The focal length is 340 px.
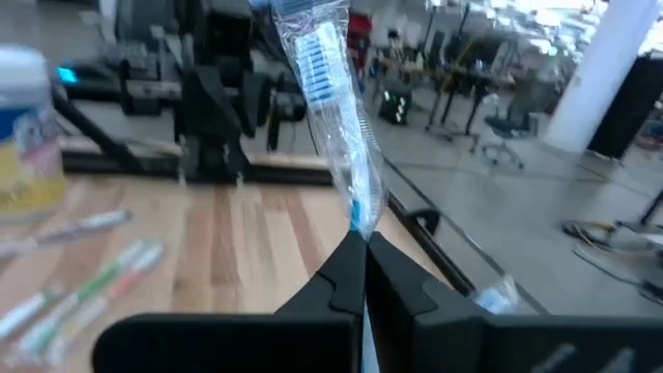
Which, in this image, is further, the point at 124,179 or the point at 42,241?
the point at 124,179

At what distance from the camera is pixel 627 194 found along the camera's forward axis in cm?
434.5

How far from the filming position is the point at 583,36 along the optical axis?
4.96 meters

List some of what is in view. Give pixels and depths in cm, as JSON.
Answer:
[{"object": "white-lidded tub", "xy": [25, 131], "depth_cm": 41.8}, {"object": "wrapped blue toothbrush", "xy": [330, 77], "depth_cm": 12.1}]

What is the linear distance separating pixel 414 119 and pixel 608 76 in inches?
109.55

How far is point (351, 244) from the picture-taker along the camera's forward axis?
9.3cm

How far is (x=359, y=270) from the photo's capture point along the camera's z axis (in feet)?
0.25

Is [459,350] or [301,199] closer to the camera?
[459,350]

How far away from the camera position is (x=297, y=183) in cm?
73.5

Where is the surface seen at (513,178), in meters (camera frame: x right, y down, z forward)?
(2.172, -0.102, 3.997)

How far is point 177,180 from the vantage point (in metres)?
0.64

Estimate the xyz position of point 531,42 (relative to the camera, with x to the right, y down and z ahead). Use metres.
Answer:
(3.087, -2.222, 5.131)

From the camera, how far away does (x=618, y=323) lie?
35 mm

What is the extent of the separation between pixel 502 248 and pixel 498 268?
32.7 cm

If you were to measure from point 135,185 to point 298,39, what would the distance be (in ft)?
1.91

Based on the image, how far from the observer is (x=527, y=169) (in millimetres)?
4474

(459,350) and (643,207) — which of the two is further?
(643,207)

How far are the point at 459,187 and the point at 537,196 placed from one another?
3.156ft
